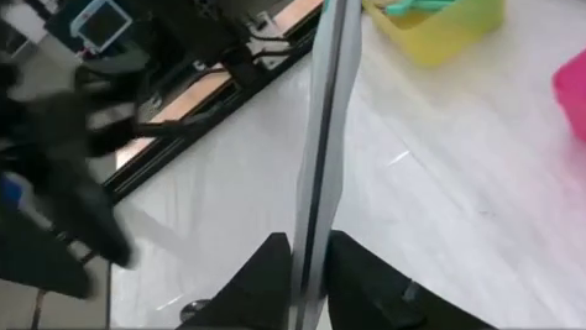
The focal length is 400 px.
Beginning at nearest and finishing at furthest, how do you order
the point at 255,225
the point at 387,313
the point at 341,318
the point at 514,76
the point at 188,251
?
1. the point at 387,313
2. the point at 341,318
3. the point at 514,76
4. the point at 255,225
5. the point at 188,251

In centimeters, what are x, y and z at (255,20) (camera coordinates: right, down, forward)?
(-7.5, -28.2, 78.5)

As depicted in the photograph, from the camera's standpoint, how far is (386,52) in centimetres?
57.2

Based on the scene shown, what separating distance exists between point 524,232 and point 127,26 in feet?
8.878

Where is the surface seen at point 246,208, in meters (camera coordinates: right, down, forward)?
(-0.065, 0.060, 0.545)

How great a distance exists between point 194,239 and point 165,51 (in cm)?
255.1

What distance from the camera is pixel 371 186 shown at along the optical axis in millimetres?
459

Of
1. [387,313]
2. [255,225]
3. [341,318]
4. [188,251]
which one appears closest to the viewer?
[387,313]

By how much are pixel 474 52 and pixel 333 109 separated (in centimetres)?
47.4

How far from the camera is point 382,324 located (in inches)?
2.49

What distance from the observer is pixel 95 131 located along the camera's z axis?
0.722 feet

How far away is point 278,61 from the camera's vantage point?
676mm

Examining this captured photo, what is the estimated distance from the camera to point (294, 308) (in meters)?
0.090

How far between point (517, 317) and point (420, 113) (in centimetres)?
24.3

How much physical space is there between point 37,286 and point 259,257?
105mm

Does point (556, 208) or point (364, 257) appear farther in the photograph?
point (556, 208)

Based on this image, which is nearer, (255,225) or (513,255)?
(513,255)

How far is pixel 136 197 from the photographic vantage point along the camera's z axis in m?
0.719

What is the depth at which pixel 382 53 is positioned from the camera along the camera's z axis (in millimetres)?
573

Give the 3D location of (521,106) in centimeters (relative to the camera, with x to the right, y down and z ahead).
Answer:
(22.8, -5.8, 41.8)

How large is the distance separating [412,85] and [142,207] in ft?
1.587

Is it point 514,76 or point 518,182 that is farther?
point 514,76

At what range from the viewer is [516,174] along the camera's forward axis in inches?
14.99
